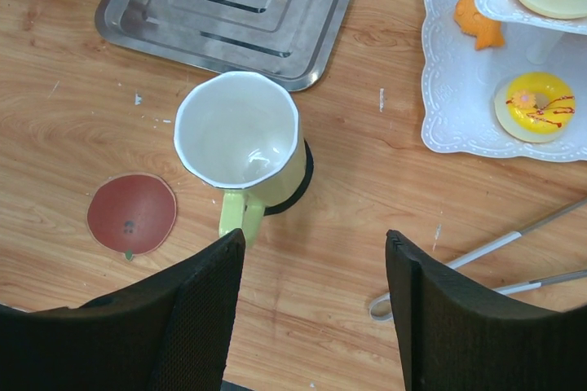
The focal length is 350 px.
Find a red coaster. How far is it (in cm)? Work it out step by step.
Location: (133, 208)
Opposite edges: (112, 249), (153, 175)
Span in pixels = √((153 - 112)² + (249 - 175)²) = 85 px
True span ≈ 7.9 cm
Distance = focal length · true span / span in pixels = 350 · 7.9 / 85 = 32.5 cm
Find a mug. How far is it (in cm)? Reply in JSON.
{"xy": [238, 133], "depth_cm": 29.6}
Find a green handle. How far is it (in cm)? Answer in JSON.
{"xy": [243, 207], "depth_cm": 23.2}
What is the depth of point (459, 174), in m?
0.337
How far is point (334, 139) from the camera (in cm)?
34.9
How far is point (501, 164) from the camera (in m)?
0.339
